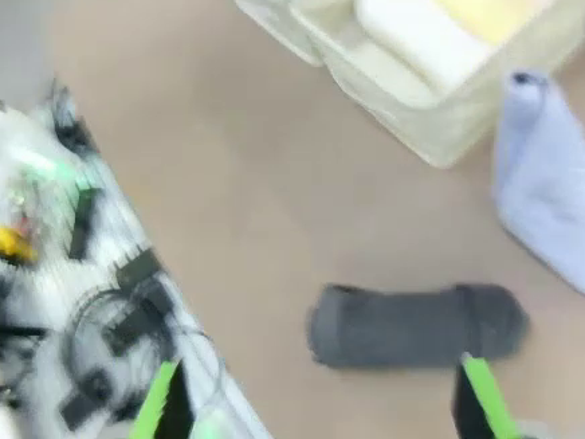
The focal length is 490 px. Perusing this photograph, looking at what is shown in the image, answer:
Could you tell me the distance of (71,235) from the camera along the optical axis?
883 mm

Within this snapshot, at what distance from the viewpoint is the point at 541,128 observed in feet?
1.113

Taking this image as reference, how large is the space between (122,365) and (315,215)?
461mm

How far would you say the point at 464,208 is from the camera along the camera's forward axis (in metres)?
0.507

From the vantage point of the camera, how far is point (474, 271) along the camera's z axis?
1.596 feet

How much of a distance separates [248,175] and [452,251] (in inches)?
10.66

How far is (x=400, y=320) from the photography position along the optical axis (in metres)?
0.433

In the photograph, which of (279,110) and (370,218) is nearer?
(370,218)

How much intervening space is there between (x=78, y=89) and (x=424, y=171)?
632 millimetres

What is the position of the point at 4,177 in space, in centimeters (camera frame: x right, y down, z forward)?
(-61.4, -9.3, 91.3)

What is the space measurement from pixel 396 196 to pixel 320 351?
19.5 cm

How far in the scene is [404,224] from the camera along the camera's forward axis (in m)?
0.528

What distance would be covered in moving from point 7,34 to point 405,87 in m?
3.032

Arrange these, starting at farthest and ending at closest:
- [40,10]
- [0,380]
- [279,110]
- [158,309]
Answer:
[40,10] > [0,380] > [158,309] > [279,110]

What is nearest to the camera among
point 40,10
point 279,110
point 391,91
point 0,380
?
point 391,91

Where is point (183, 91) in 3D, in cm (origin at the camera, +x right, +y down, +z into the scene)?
(-16.4, -19.1, 70.3)

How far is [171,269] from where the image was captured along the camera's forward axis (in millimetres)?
626

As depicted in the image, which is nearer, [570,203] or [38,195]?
[570,203]

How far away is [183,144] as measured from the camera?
67.4cm

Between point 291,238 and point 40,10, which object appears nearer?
point 291,238

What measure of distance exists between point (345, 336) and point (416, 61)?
0.315 metres

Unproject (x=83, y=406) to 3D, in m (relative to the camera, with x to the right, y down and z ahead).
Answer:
(-0.378, 0.330, 0.777)

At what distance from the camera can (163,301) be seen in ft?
2.553
